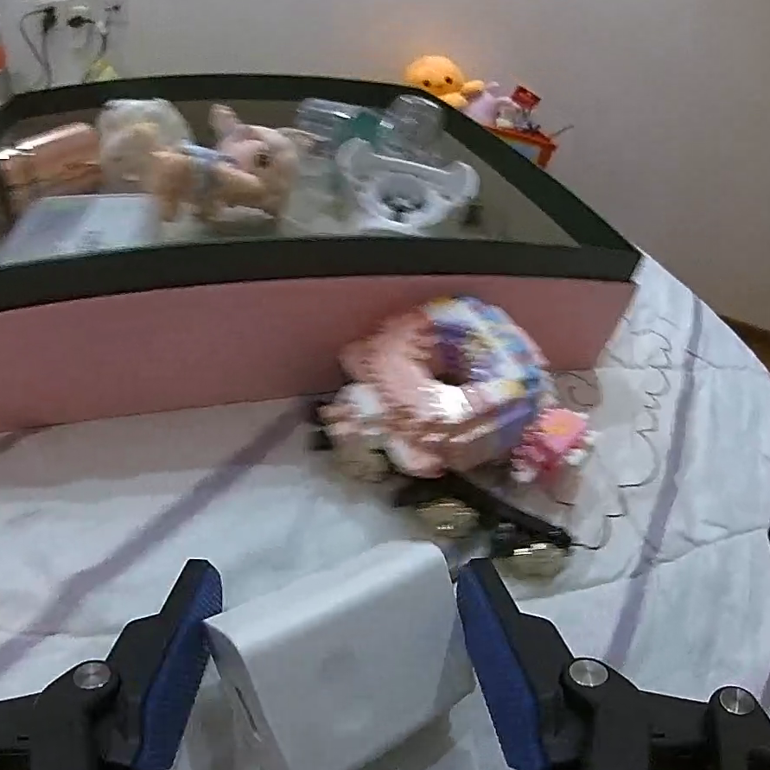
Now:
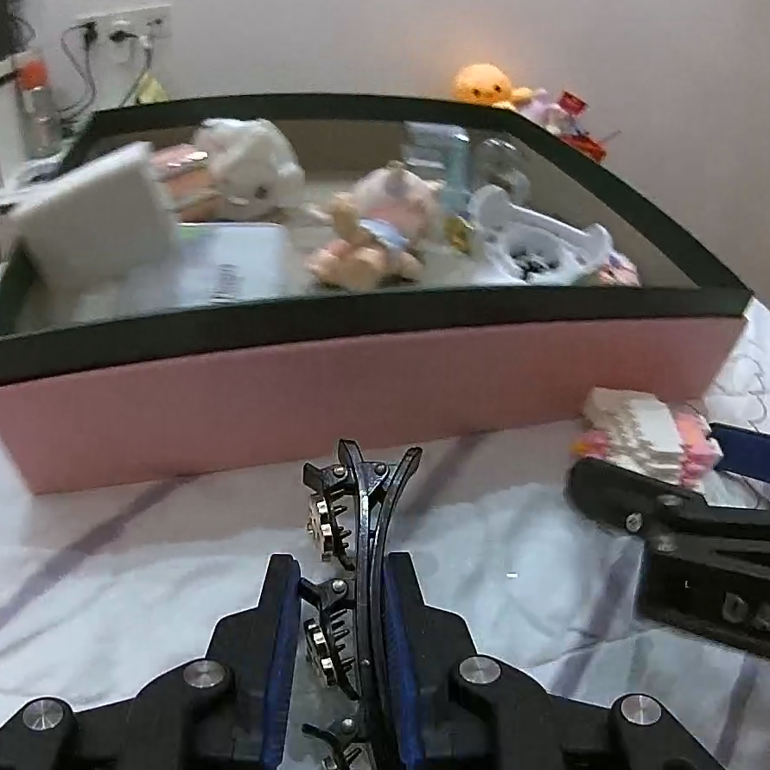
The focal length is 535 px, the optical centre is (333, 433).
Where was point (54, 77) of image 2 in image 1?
[11, 61]
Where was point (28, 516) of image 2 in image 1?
out of view
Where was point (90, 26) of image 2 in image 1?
[49, 11]
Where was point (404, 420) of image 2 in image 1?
[244, 376]
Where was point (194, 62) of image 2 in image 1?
[148, 49]
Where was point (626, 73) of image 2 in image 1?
[582, 69]
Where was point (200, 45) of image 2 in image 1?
[155, 32]
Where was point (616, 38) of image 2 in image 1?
[575, 35]
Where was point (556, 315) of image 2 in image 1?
[392, 267]
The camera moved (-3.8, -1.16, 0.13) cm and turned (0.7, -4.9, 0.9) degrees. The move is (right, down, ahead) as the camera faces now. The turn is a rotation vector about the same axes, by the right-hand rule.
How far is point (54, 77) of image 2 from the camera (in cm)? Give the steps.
Same point in image 1: (11, 61)
Lens distortion: too large to triangulate
Depth by eye ~ 100.4 cm
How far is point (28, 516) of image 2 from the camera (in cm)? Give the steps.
Same point in image 1: out of view, so can't triangulate
Depth by eye ~ 14.3 cm
